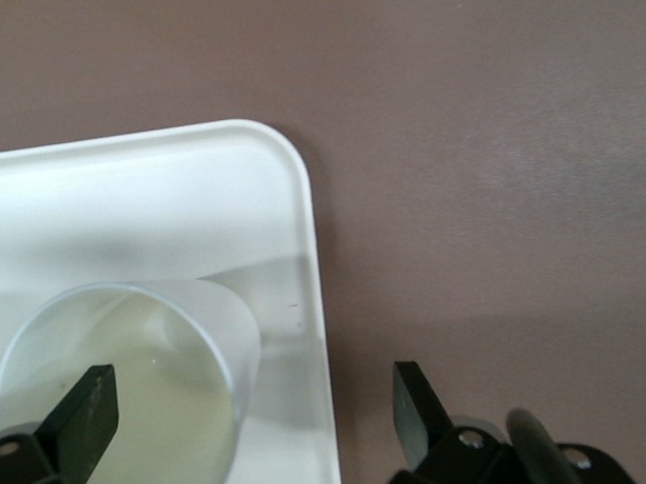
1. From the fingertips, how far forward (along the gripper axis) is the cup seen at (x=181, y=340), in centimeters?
5.0 centimeters ahead.
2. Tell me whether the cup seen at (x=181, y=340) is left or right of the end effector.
Left, that's it.
